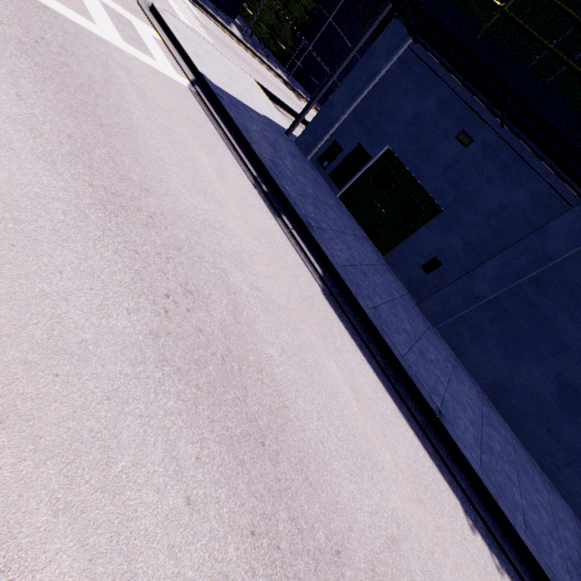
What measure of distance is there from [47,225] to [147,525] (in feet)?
9.25

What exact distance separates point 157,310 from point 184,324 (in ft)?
1.07

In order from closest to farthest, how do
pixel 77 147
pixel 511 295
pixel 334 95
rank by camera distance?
pixel 77 147 → pixel 511 295 → pixel 334 95

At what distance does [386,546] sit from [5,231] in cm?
513

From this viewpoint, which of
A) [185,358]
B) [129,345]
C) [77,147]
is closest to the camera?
[129,345]

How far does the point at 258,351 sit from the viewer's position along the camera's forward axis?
12.6ft

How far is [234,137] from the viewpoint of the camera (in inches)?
311

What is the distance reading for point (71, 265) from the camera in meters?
2.80

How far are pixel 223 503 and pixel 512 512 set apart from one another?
6184 millimetres

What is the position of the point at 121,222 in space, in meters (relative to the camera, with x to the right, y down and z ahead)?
(-2.06, -0.82, 3.54)

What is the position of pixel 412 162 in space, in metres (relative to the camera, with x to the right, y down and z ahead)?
(4.06, -4.27, 9.66)

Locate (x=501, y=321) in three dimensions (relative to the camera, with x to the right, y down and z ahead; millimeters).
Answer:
(6318, 937, 8695)

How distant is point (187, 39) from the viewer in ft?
32.3

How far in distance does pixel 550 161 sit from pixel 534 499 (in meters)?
8.34

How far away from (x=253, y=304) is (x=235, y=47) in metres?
20.3

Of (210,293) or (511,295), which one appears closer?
(210,293)

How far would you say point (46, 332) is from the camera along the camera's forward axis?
2.34 metres

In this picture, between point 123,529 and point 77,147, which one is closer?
point 123,529

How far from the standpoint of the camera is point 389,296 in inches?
328

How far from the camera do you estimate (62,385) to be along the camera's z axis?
221 cm

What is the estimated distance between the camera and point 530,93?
568 cm

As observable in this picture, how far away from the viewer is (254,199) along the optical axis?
6598mm

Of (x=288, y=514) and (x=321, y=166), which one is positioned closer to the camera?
(x=288, y=514)
